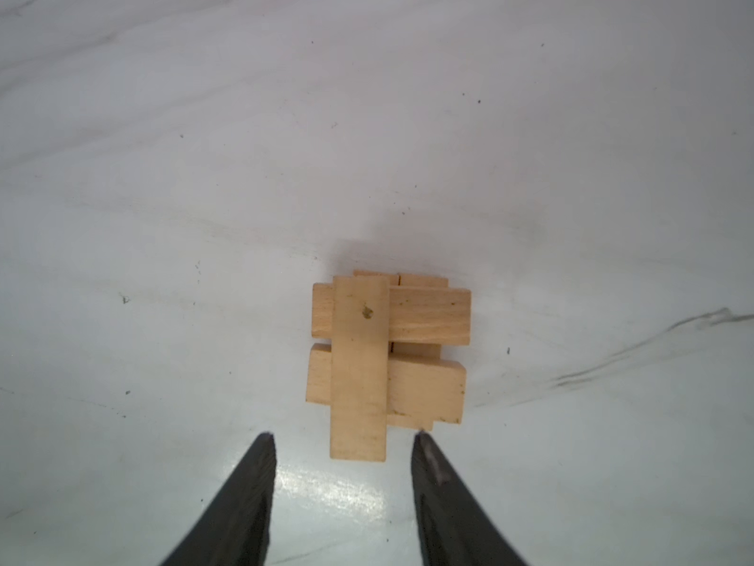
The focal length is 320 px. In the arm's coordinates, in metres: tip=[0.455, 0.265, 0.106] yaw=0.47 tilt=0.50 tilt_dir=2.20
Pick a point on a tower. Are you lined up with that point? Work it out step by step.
Tower: pixel (426, 315)
Going straight down, the gripper lands at: (347, 394)
Error right in the image ≈ 0.037 m
Error up in the image ≈ 0.031 m
Image right, in the arm's axes = (cos(yaw), sin(yaw)) = (cos(0.47), sin(0.47)) = (0.892, 0.453)
Image up, in the arm's axes = (-sin(yaw), cos(yaw)) = (-0.453, 0.892)
Move = error right × image right + error up × image up = 0.037 × (0.892, 0.453) + 0.031 × (-0.453, 0.892) = (0.019, 0.044) m
Goal = tip + move = (0.455, 0.265) + (0.019, 0.044) = (0.474, 0.309) m
Length of the move = √(0.019² + 0.044²) = 0.048 m
Lined up (within 0.02 m)? 0.048 ≥ 0.02, so no
